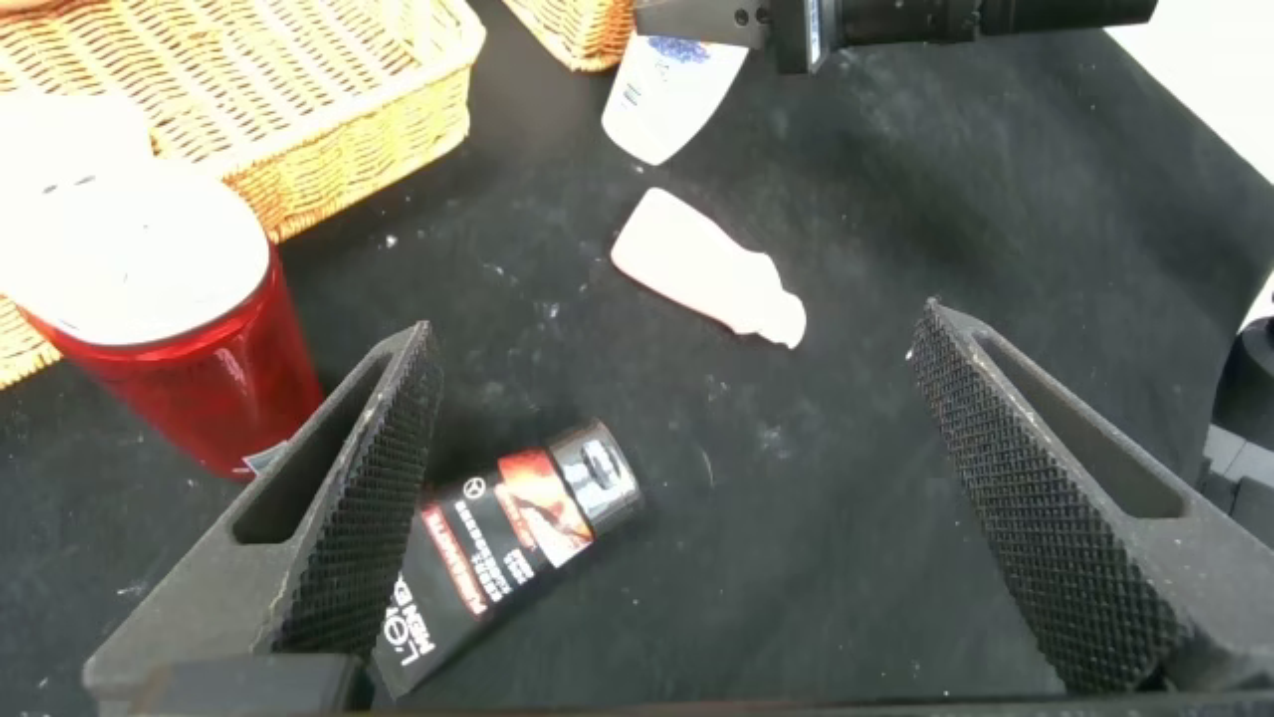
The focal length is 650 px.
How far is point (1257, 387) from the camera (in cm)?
47.3
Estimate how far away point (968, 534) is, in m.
0.364
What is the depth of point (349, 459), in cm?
8.8
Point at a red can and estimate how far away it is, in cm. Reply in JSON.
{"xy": [166, 315], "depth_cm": 15.0}
